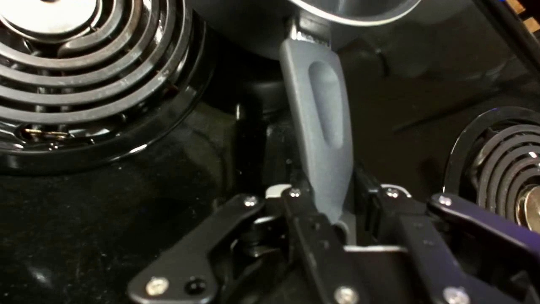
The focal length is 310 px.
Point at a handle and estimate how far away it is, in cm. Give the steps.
Location: (312, 69)
Edge pixels: (306, 41), (342, 212)
Span in pixels = √((342 - 306)² + (212 - 41)²) = 175 px
Real span ≈ 8.9 cm
Distance = focal length · real span / span in pixels = 310 · 8.9 / 175 = 15.8 cm
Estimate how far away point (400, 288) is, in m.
0.081
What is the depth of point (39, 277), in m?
0.191
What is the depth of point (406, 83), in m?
0.307
